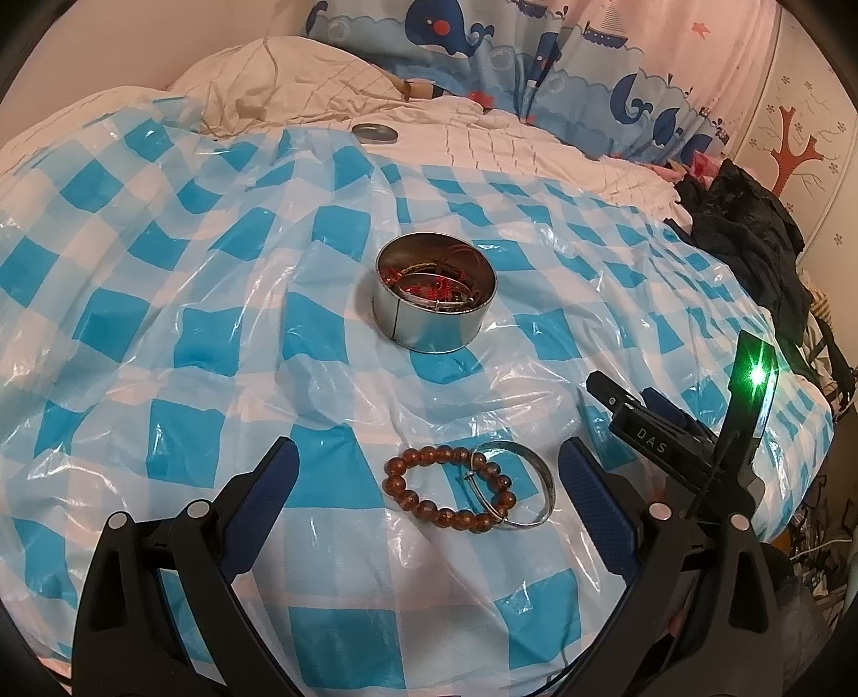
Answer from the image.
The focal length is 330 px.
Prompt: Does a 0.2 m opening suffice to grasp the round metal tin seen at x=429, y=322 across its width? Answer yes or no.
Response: Yes

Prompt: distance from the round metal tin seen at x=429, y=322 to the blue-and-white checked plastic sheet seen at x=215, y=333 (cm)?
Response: 16.7 cm

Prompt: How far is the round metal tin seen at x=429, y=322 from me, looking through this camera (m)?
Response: 0.241 m.

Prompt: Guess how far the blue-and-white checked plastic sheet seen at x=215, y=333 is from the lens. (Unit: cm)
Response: Close to 21.8 cm.

